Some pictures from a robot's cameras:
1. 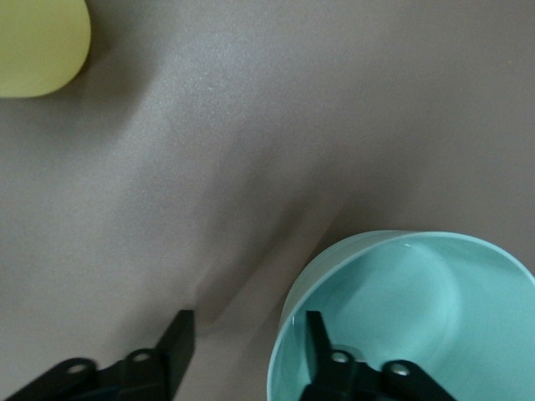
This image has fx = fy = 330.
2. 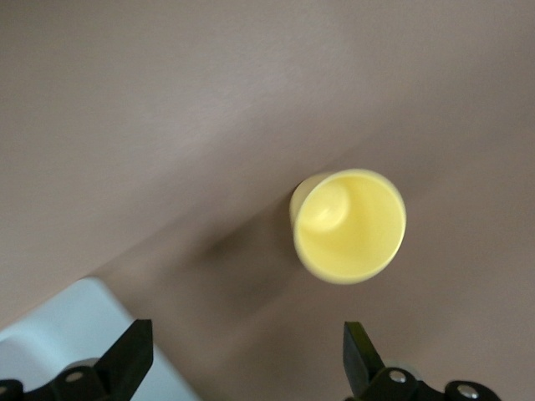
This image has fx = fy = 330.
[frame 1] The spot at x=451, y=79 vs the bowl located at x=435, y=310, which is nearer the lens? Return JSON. {"value": "spot at x=451, y=79"}
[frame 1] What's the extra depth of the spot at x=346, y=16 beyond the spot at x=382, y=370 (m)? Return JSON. {"value_m": 0.029}
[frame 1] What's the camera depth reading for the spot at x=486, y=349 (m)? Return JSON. {"value_m": 0.156}
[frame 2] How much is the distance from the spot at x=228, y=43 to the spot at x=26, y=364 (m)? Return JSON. {"value_m": 0.330}
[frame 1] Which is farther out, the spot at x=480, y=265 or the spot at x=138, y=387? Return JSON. {"value": "spot at x=480, y=265"}
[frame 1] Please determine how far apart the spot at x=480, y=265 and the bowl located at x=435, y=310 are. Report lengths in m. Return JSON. {"value_m": 0.037}
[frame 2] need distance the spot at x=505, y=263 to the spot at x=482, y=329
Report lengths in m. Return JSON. {"value_m": 0.076}
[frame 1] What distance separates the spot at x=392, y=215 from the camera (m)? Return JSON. {"value_m": 0.159}
